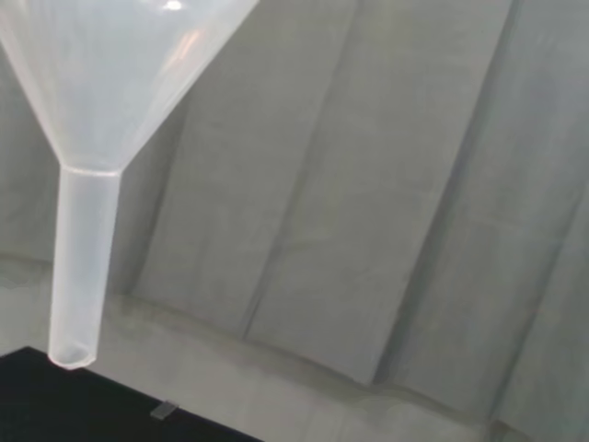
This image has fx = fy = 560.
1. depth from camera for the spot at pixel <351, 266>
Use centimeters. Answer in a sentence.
The range from the camera to the spot at pixel <351, 266> is 98.1 centimeters.
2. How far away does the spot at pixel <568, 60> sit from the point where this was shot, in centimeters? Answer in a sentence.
The spot at pixel <568, 60> sits 90.7 centimeters from the camera.
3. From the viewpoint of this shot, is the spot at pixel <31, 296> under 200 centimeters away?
yes
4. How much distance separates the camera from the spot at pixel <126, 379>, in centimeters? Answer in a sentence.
The estimated depth of the spot at pixel <126, 379> from the camera is 114.6 centimeters.
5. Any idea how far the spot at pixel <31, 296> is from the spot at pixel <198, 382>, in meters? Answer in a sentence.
The distance from the spot at pixel <31, 296> to the spot at pixel <198, 382> is 0.409 meters.
